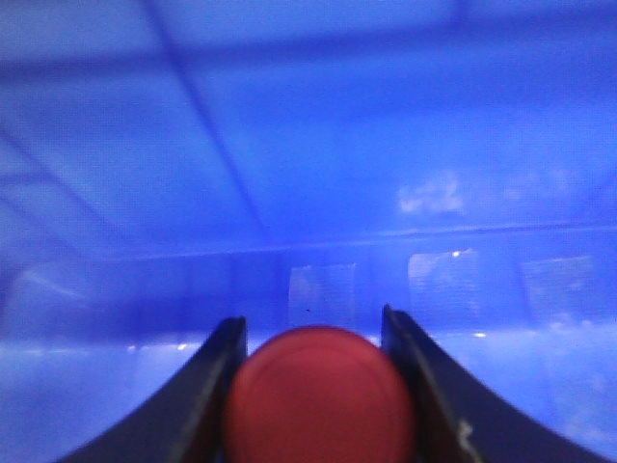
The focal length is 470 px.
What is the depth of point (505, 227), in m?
0.20
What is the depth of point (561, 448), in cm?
6.3
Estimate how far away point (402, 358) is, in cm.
9.5
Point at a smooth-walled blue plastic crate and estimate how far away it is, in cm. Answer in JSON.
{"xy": [285, 164], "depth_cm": 15.7}
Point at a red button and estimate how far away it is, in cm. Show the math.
Position in the image: (320, 395)
Endpoints: (229, 394), (409, 394)
Apparent size = 409 - 229 = 180 px
Real size: about 3.4 cm
Depth = focal length * real size / apparent size = 470 * 3.4 / 180 = 8.9 cm
